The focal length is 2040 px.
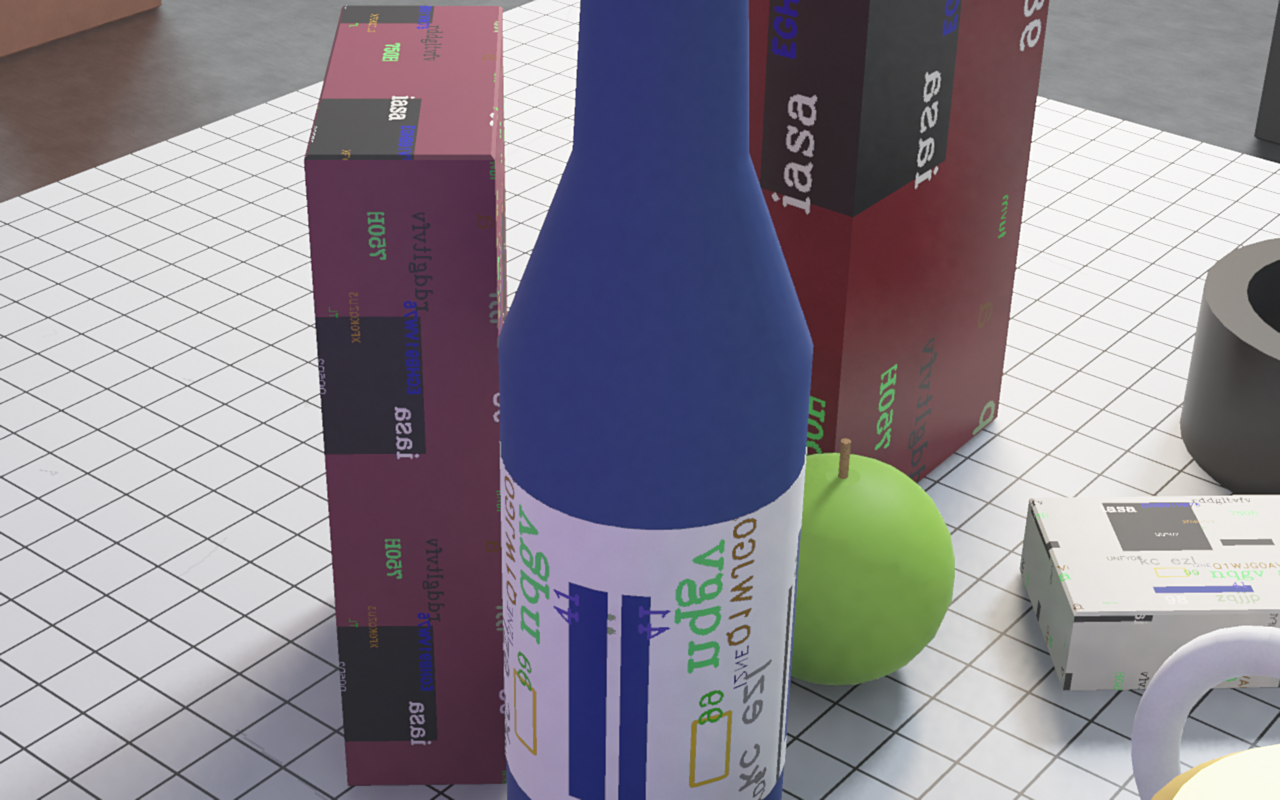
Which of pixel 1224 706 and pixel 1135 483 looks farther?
pixel 1135 483

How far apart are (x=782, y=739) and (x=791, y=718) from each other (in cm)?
8.5

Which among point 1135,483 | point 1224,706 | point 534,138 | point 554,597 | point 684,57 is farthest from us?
point 534,138

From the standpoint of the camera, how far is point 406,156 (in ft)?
1.319

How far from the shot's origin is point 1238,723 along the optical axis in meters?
0.509

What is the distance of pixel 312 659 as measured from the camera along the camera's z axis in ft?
1.722

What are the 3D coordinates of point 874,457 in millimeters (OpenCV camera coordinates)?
(66, 16, 571)

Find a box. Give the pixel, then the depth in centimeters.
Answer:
[413,384], 42.8 centimeters

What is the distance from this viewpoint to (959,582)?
560 mm

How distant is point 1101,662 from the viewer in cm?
51.4

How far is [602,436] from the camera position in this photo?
1.198 ft

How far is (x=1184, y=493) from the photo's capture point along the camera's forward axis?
1.972 ft

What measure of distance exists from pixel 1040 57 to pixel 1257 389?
0.113 metres

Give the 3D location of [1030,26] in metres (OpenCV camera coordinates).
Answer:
(0.108, -0.103, 0.563)

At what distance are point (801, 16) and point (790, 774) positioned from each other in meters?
0.185

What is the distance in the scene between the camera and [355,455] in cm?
43.6

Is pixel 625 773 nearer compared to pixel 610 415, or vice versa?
pixel 610 415

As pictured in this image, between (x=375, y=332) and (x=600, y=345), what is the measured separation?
0.251 feet
